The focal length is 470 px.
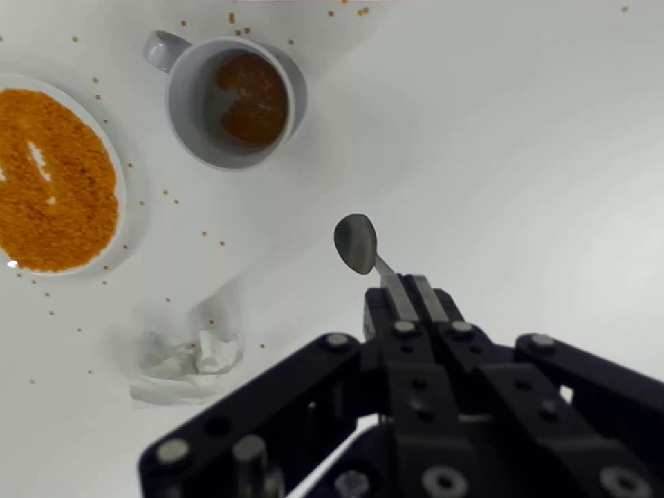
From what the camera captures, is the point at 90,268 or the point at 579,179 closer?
the point at 579,179

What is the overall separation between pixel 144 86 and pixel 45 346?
1.020 feet

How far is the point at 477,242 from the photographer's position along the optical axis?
0.445m

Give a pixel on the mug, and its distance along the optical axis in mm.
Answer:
[187, 111], 334 mm

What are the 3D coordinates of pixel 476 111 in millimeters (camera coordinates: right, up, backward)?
(121, 115, -403)

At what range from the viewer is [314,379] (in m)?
0.104

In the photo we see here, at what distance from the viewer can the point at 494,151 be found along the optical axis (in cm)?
41.4

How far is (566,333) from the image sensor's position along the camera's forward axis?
47.5 centimetres

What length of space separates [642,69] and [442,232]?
0.200 m

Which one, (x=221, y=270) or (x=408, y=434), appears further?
(x=221, y=270)

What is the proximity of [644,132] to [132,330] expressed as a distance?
515 mm

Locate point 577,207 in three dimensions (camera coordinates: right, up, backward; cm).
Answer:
(21.6, 3.7, -42.8)

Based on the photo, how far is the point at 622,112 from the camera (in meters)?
0.398

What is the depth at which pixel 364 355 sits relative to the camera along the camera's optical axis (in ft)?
0.399

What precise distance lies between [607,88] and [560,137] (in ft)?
0.161

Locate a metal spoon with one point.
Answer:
(354,243)

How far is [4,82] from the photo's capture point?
41.1 cm

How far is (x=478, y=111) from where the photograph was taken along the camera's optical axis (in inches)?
15.85

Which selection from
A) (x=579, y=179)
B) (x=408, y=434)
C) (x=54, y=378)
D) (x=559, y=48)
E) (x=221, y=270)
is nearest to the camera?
(x=408, y=434)
